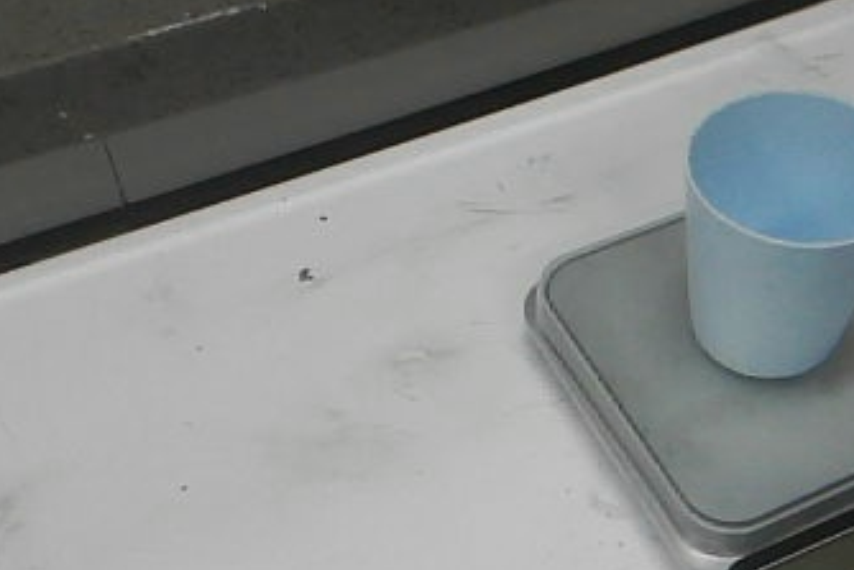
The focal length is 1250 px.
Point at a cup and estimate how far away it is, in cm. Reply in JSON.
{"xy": [799, 177], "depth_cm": 44.3}
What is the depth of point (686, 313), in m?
0.48
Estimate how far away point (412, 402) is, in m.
0.51
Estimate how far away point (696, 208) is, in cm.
40.7
